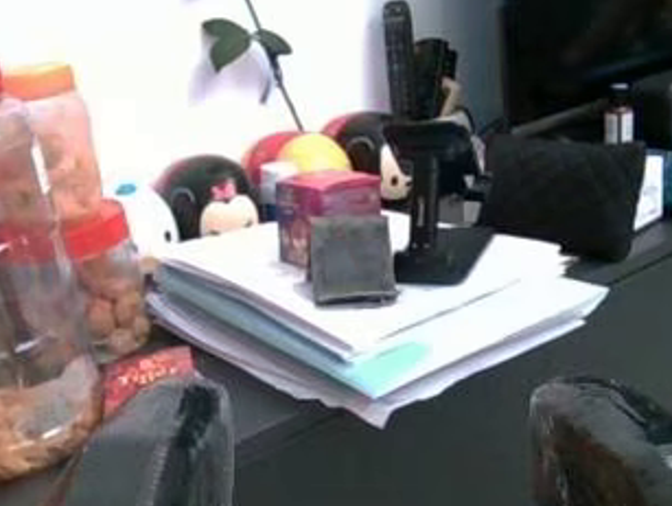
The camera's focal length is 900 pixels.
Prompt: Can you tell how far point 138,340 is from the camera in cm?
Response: approximately 74.1 centimeters

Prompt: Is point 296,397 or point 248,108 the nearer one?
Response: point 296,397

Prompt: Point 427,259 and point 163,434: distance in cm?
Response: approximately 60.0 centimeters

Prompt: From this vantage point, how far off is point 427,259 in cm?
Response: approximately 67.1 centimeters

